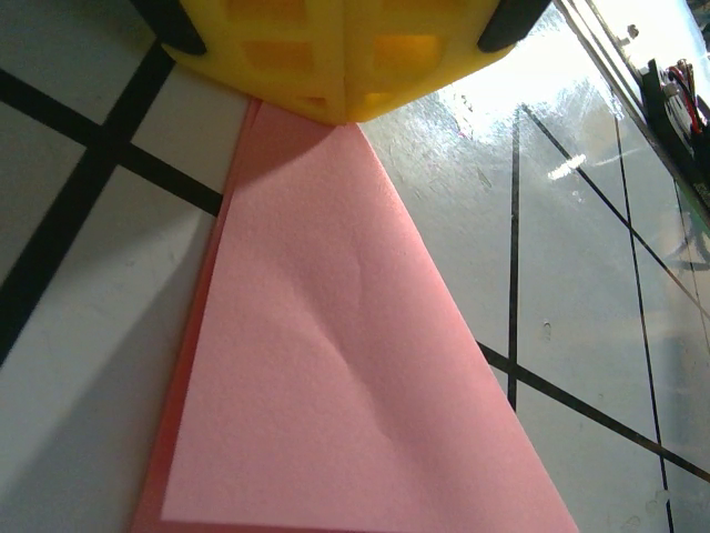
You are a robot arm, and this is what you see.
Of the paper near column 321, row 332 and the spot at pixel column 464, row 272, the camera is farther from the spot at pixel column 464, row 272.
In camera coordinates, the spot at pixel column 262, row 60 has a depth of 2.8 in.
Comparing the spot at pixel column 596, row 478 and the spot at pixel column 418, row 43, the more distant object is the spot at pixel column 596, row 478.
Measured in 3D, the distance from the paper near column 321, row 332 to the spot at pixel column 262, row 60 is 1.8 in.
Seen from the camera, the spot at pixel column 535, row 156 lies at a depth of 6.2 in.
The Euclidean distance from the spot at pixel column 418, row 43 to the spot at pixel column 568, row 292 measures 4.1 in.
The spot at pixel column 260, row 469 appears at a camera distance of 2.4 in.
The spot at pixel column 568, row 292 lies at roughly 5.7 in from the camera.
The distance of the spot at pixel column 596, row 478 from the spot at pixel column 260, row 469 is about 4.4 in.
